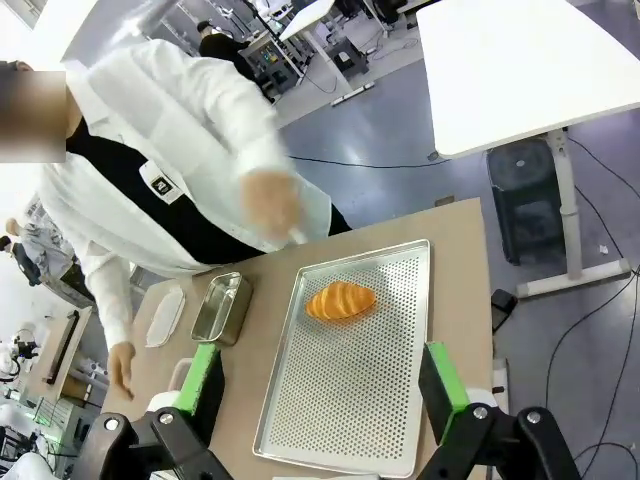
Prompt: Between pixel (333, 410) and pixel (345, 155), which is nearer the lens?
Response: Pixel (333, 410).

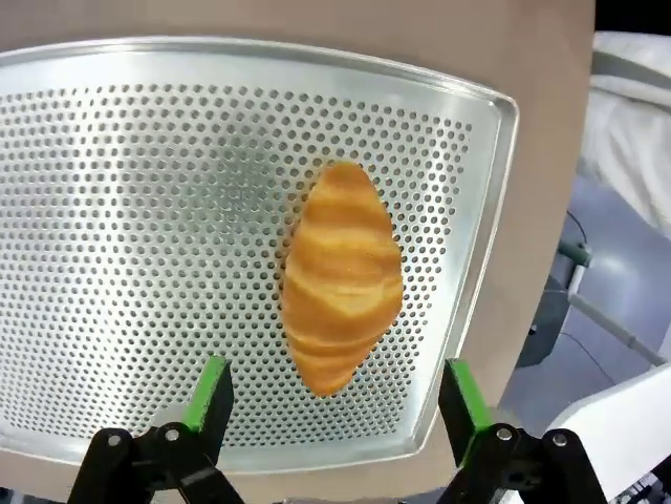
Prompt: Between pixel (632, 96) and pixel (449, 366), which is nearer the lens?
Response: Pixel (449, 366).

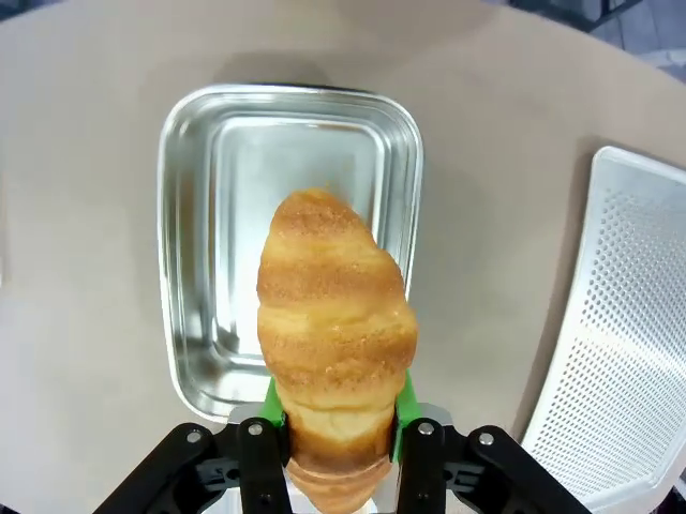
Prompt: Between pixel (672, 338) and pixel (203, 305), which is nearer the lens?
Response: Pixel (203, 305).

